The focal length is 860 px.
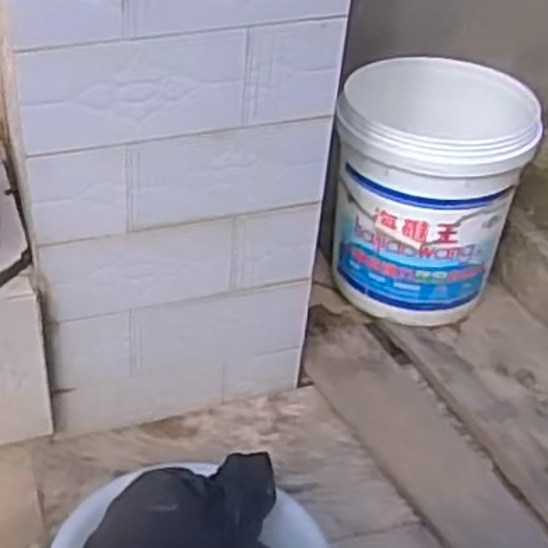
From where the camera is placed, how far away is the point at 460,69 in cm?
151.3

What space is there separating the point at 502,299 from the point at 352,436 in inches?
16.97

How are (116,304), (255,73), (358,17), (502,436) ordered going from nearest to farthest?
(255,73), (116,304), (502,436), (358,17)

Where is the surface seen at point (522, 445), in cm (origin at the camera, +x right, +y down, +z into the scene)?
(35.8, 24.9, 137.4)

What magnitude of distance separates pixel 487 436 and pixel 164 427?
48.9 centimetres

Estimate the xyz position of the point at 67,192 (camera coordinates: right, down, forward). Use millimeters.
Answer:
(-257, -102, 1040)

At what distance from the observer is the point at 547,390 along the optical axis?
1.455 meters

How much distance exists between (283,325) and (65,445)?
394 mm

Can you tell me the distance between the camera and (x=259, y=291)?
1.277 m

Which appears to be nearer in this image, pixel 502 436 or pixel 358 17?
pixel 502 436

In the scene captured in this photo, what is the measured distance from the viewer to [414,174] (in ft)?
4.426

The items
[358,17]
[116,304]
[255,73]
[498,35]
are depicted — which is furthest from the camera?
[498,35]

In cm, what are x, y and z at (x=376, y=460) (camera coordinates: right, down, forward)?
(14.6, 27.5, 134.9)

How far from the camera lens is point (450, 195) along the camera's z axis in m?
1.343

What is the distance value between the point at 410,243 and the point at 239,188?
1.262 feet

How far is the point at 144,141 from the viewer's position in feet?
3.400

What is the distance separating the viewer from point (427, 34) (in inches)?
63.95

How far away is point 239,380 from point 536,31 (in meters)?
0.886

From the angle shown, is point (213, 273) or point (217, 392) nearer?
point (213, 273)

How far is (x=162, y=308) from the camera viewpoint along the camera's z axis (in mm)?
1237

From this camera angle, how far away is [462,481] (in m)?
1.321

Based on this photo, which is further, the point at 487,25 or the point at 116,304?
the point at 487,25

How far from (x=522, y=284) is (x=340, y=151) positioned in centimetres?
44.4
